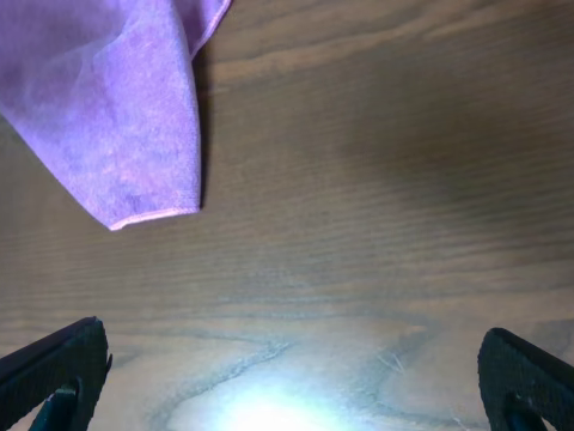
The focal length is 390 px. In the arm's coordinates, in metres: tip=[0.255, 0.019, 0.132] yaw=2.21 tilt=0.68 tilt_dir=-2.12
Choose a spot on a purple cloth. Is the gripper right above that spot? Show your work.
Purple cloth: at (84, 60)
Where the gripper would land: (362, 319)
Error right in the image ≈ -0.216 m
Error up in the image ≈ 0.197 m
Image right, in the arm's axes = (cos(yaw), sin(yaw)) = (cos(2.21), sin(2.21)) = (-0.597, 0.803)
Image up, in the arm's axes = (-sin(yaw), cos(yaw)) = (-0.803, -0.597)
Move = error right × image right + error up × image up = -0.216 × (-0.597, 0.803) + 0.197 × (-0.803, -0.597) = (-0.029, -0.291) m
Goal = tip + move = (0.255, 0.019) + (-0.029, -0.291) = (0.226, -0.272) m
Distance to move = √((-0.029)² + (-0.291)²) = 0.292 m
Lined up (within 0.02 m)? 0.292 ≥ 0.02, so no
